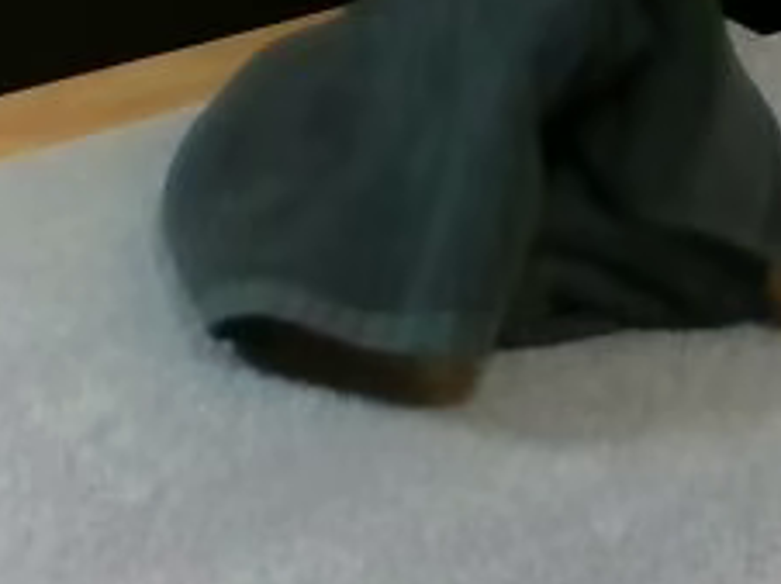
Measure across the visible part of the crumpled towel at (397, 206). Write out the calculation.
Actual span ≈ 21.0 cm
Endpoints: (173, 276), (761, 95)
Span in pixels = sqrt((761 - 173)^2 + (276 - 95)^2) = 615 px
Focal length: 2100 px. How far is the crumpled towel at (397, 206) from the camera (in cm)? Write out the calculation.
Distance from the camera = focal length * actual span / span in pixels = 2100 * 21.0 / 615 = 71.7 cm
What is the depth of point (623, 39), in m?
0.696
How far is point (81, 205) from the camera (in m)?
0.767
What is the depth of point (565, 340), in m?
0.698
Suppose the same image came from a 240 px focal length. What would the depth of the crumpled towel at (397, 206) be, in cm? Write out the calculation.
Distance from the camera = focal length * actual span / span in pixels = 240 * 21.0 / 615 = 8.2 cm
